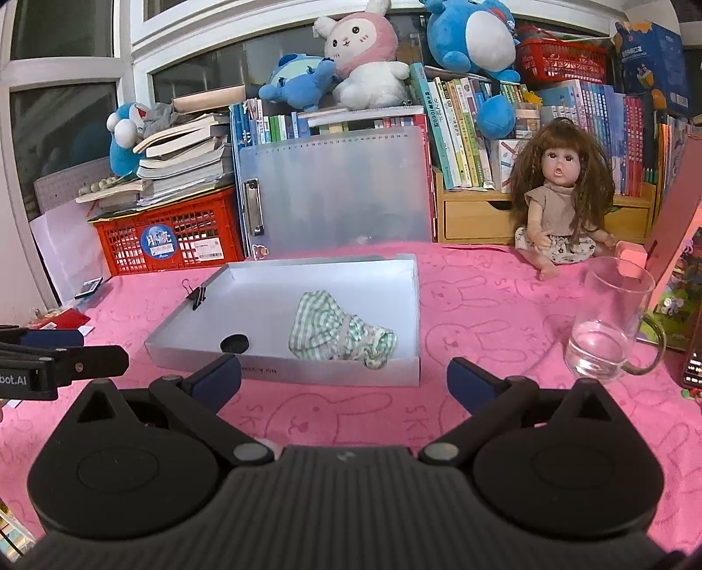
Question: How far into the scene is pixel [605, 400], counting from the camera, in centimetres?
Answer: 6.4

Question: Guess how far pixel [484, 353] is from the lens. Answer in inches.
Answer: 12.0

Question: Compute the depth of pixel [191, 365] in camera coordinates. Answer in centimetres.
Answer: 31.5

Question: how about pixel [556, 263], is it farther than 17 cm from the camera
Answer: yes

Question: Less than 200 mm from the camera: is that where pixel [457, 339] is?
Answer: no

